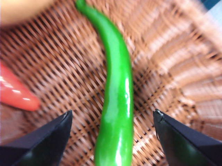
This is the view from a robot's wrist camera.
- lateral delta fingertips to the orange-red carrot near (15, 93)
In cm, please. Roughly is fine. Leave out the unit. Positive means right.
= -8
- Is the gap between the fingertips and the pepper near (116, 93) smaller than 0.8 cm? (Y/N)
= N
